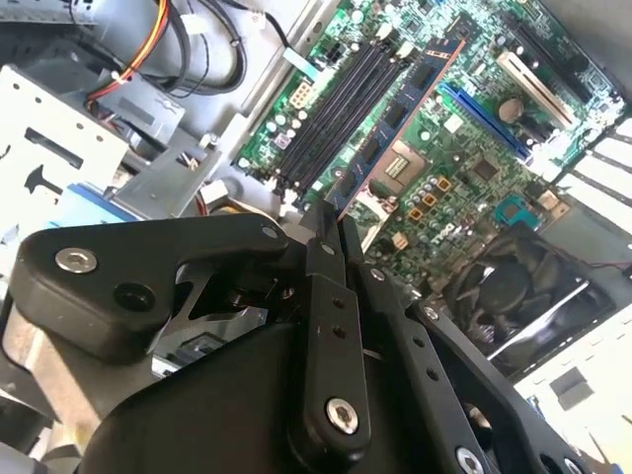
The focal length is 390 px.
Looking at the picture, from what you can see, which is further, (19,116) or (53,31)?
(53,31)

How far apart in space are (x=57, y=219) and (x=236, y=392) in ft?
0.61

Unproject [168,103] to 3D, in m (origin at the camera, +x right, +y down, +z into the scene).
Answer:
(-0.107, -0.097, 0.283)

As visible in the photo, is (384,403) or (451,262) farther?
(451,262)

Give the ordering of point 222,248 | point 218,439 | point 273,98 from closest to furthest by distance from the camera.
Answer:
1. point 218,439
2. point 222,248
3. point 273,98

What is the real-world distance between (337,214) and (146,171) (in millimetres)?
159

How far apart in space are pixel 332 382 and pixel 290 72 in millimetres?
301

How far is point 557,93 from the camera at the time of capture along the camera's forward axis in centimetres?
31.8

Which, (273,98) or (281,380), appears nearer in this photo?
(281,380)

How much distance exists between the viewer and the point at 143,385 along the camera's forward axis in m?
0.07

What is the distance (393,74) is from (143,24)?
0.20m

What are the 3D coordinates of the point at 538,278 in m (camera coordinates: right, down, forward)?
(0.159, 0.030, 0.276)

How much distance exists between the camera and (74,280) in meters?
0.07

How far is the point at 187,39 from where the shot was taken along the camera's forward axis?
28.6cm

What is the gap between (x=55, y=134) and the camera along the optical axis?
0.628 feet

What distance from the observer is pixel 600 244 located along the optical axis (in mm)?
284

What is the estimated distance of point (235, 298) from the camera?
0.350ft

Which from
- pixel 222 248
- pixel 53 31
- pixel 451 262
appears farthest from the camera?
pixel 451 262

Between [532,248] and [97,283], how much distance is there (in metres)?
0.31

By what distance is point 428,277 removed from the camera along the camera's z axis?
402 millimetres

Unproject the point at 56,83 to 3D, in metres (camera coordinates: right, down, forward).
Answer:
(-0.169, -0.100, 0.252)

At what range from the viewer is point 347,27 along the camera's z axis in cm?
29.8
